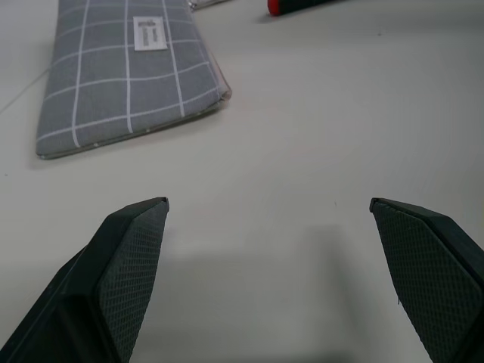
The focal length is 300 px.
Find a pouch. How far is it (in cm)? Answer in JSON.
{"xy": [129, 68], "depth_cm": 21.0}
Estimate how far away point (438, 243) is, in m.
0.068
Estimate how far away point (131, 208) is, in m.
0.083
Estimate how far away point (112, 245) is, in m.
0.065
